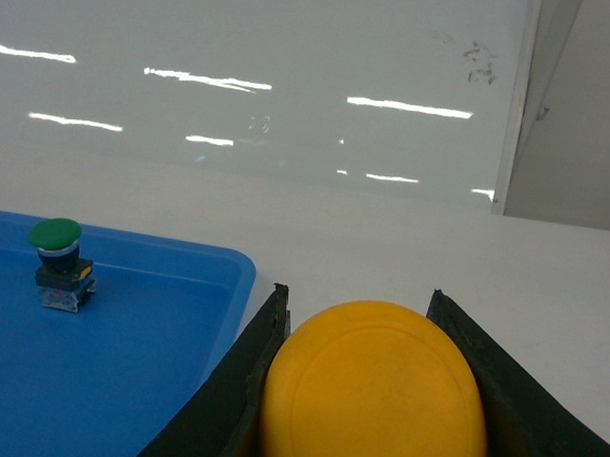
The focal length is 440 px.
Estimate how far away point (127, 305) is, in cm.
38.6
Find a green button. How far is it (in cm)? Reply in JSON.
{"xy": [55, 233], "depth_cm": 34.3}
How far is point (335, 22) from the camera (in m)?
0.612
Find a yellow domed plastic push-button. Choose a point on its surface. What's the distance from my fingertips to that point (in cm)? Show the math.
Where the fingertips would meet: pixel (359, 308), depth ≈ 10.1 cm
Yellow domed plastic push-button: pixel (368, 381), depth ≈ 7.1 cm
Ahead = object depth − fingertip depth = 7.1 − 10.1 = -3.0 cm
Right of the fingertips ≈ -0.1 cm
Down from the fingertips ≈ 0.5 cm
Distance = √(ahead² + right² + down²) = √((-3.0)² + (-0.1)² + 0.5²) = 3.0 cm
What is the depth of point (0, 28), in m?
0.616
